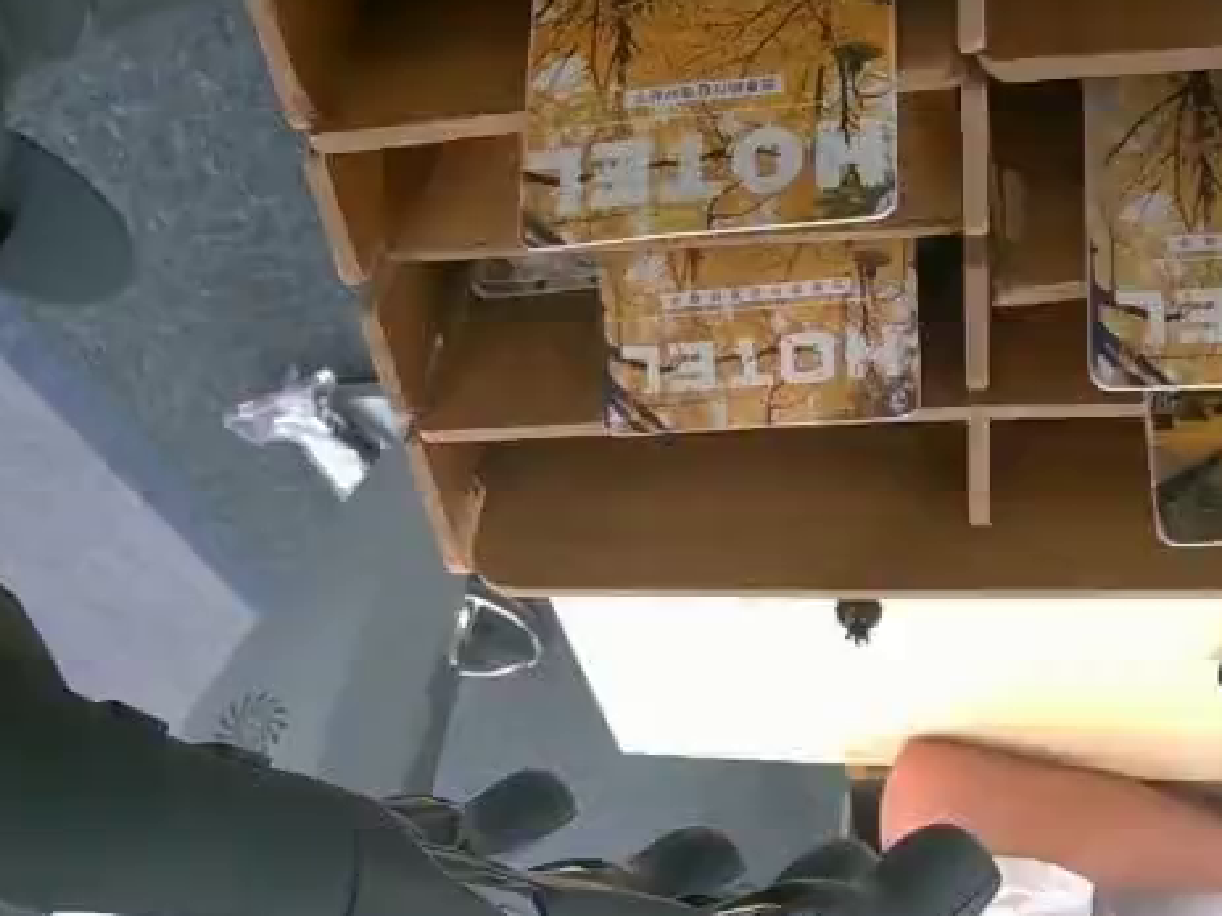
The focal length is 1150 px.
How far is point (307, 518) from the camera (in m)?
1.852
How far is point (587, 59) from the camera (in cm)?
16.5
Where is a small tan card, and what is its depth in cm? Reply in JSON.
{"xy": [761, 331], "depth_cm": 18.8}
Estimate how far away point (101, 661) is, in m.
2.436
